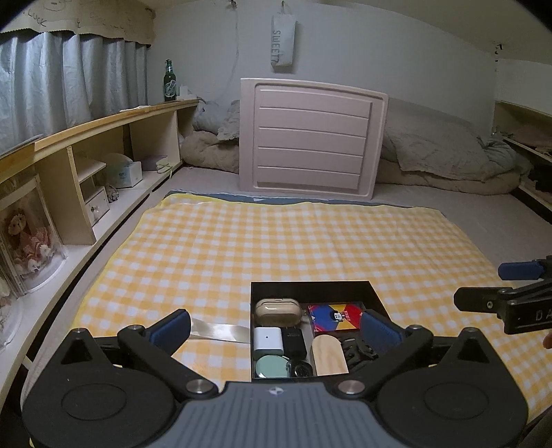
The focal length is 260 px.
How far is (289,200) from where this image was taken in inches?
32.87

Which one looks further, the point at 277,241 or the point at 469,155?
the point at 469,155

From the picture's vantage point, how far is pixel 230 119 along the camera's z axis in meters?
1.011

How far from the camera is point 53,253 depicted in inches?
17.29

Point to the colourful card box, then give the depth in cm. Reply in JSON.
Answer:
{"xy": [335, 315], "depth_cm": 40.7}

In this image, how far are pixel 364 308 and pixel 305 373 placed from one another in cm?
17.0

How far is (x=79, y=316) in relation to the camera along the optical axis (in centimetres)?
34.4

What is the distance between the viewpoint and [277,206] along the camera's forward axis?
2.575 feet

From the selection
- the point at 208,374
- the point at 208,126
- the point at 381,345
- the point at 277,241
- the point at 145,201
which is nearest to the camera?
the point at 381,345

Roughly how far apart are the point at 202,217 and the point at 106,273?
1.033 ft

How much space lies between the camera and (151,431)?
0.040 meters

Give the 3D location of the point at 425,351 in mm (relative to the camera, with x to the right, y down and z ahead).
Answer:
(55, 37, 77)

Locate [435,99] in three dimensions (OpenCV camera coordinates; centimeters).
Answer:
(100.7, -94.9, 117.2)

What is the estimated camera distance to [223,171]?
1088 millimetres

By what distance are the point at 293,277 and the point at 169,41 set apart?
1.468m

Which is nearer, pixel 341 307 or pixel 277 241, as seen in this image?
pixel 341 307

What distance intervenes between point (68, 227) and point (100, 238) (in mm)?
96

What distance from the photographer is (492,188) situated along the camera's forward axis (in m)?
1.079
